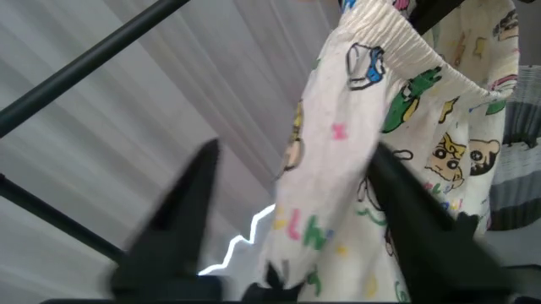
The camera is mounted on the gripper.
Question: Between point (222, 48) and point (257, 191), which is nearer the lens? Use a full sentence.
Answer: Weighing point (257, 191) against point (222, 48) for camera distance, the nearer is point (222, 48).

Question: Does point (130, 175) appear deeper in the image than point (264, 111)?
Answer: Nope.

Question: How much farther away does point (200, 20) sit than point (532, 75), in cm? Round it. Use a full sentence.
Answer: From the viewpoint, point (200, 20) is farther than point (532, 75) by approximately 28cm.

